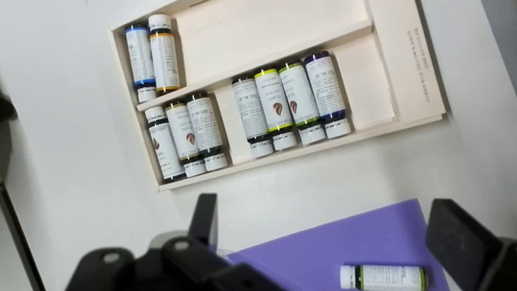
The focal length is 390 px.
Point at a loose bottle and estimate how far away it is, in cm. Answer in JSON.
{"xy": [392, 278], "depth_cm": 36.9}
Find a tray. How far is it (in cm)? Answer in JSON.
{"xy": [275, 11], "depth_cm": 39.2}
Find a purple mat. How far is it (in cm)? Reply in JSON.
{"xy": [368, 228], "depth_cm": 39.2}
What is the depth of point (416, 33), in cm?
33.3
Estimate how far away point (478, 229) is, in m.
0.130
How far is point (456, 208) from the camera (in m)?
0.144
